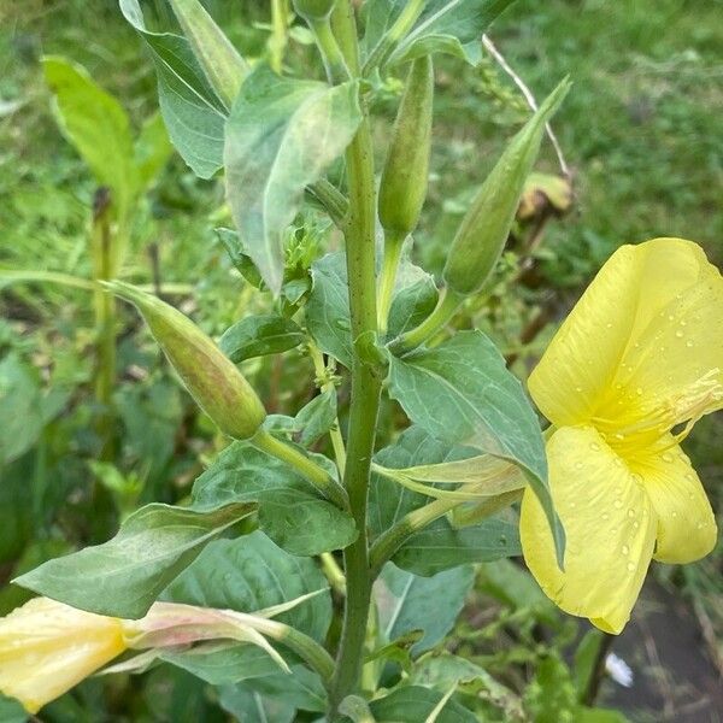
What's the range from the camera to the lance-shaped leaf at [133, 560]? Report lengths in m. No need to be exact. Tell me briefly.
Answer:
The camera is 0.31m from the lance-shaped leaf at [133, 560].
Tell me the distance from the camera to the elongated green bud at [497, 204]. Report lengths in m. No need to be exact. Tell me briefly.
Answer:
Somewhere near 0.28m.
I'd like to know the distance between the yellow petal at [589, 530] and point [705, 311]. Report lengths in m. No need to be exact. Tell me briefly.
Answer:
0.06m
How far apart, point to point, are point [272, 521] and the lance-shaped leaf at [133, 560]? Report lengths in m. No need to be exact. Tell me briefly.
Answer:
About 0.03m apart.
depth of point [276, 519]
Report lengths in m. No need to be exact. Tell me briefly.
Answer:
That's 0.31m.
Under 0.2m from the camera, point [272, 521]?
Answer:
No
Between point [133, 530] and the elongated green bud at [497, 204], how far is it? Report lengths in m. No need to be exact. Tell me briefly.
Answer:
It comes to 0.10m.
